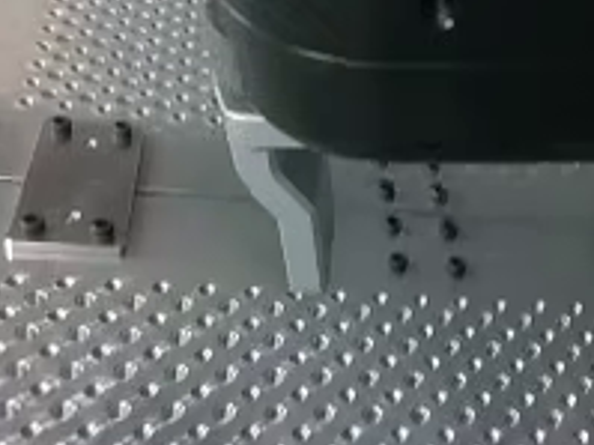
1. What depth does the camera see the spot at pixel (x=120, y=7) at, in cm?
61.3 centimetres
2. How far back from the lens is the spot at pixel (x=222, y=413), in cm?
37.0 centimetres
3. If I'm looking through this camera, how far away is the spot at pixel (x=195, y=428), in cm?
36.2 centimetres
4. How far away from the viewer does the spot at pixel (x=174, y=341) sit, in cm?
39.5 centimetres
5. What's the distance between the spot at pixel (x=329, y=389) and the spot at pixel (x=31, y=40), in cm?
30.6 centimetres
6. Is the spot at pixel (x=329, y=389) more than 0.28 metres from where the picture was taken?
yes
